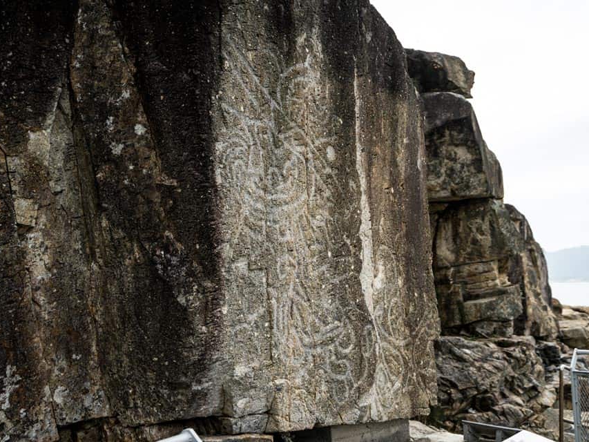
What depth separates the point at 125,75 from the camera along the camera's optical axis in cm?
377

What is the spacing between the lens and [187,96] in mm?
3726

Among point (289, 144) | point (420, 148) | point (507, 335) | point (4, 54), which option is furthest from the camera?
point (507, 335)

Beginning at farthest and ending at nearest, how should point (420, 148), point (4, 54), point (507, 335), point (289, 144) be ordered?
1. point (507, 335)
2. point (420, 148)
3. point (289, 144)
4. point (4, 54)

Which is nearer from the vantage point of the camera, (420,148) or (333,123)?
(333,123)

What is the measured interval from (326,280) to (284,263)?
376mm

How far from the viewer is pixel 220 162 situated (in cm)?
377

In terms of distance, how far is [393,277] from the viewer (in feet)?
15.8

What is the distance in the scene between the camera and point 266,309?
3972 mm

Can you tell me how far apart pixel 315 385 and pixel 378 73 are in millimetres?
2311

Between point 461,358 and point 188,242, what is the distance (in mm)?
6815

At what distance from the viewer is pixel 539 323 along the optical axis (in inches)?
479

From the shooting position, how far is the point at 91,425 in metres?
3.87

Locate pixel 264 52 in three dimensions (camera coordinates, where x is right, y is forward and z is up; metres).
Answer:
(-0.19, 4.05, 1.05)

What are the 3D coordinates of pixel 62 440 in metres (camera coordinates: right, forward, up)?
(-1.35, 3.79, -1.28)

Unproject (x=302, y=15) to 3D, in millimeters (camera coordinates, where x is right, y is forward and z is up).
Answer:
(54, 4250, 1342)

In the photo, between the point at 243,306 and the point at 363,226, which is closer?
the point at 243,306

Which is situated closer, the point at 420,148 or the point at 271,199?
the point at 271,199

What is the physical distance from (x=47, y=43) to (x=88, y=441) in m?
2.33

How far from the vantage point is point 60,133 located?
12.4ft

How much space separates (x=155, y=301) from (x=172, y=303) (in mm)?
103

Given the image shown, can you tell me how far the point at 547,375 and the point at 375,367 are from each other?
25.4ft

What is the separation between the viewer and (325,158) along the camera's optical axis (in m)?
4.36
